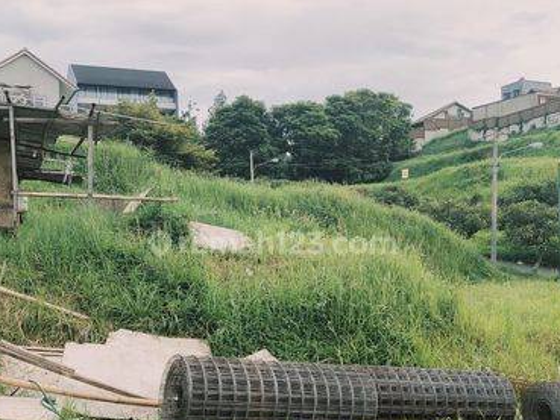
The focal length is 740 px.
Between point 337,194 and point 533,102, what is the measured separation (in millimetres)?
44397

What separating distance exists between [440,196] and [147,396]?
35.2m

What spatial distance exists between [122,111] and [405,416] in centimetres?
2929

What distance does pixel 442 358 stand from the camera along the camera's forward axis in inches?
344

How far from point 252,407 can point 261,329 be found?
244 centimetres

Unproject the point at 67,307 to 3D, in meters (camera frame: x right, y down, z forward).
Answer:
(-2.49, 1.14, 8.53)

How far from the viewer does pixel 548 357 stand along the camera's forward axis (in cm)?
970

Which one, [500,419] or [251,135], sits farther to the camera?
[251,135]

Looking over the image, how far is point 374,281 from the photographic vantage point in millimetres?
9474

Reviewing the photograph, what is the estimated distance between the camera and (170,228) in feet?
39.6

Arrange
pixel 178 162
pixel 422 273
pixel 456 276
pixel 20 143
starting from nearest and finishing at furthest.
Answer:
pixel 422 273, pixel 20 143, pixel 456 276, pixel 178 162

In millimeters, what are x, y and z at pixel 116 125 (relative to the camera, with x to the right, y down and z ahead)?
(-3079, -1590, 13860)

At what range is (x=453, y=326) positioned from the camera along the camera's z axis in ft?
31.2

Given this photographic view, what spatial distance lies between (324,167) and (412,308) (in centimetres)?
3810

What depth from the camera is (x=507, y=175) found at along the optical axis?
4094cm

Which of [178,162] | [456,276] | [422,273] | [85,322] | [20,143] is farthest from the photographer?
[178,162]

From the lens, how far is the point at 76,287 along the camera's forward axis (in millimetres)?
8899

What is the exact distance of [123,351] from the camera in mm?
7570

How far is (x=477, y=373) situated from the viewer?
736 centimetres

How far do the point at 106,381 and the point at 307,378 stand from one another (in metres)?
1.98

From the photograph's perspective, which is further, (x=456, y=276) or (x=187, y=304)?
(x=456, y=276)

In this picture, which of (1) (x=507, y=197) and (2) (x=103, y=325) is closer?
(2) (x=103, y=325)

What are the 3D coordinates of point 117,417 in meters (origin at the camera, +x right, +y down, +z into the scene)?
(-1.46, 1.86, 6.50)
